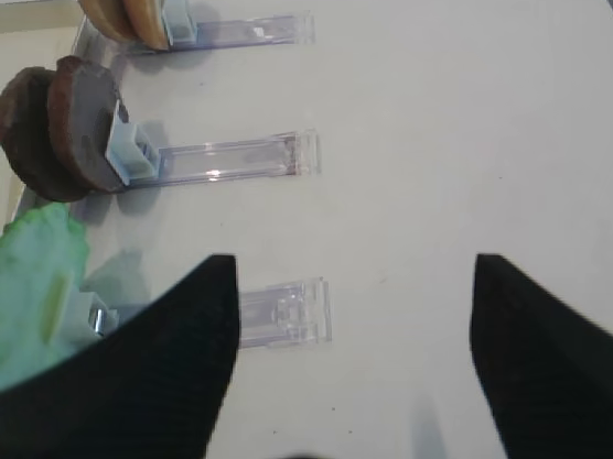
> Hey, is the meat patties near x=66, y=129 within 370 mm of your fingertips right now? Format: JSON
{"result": true}
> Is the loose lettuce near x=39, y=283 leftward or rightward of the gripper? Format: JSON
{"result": "left"}
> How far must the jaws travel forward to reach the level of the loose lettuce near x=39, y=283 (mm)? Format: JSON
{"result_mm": 137}
